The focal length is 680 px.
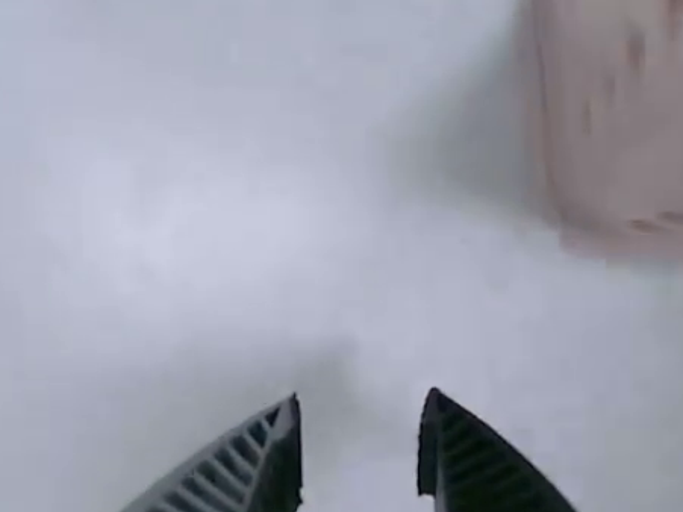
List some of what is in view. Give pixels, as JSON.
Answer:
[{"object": "basket", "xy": [680, 71]}]

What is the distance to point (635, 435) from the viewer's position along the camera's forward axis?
148mm

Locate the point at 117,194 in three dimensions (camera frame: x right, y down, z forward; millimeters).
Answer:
(-54, -15, 165)

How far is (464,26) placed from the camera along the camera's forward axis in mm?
158

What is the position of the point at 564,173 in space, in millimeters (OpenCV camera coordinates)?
(49, -18, 151)

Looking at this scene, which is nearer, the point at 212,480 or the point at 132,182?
the point at 212,480

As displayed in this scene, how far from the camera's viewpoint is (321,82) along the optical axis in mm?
161

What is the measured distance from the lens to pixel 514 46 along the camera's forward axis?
0.156 metres

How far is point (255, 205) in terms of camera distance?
0.161 meters

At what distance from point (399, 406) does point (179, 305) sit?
0.186 feet

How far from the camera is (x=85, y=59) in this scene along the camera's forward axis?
0.169 metres

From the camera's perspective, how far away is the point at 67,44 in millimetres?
169

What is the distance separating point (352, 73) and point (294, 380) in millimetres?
72

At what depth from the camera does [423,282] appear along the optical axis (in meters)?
0.155

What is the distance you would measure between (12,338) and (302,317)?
0.071 m

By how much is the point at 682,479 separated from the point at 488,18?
0.360ft

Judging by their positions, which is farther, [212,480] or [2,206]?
[2,206]
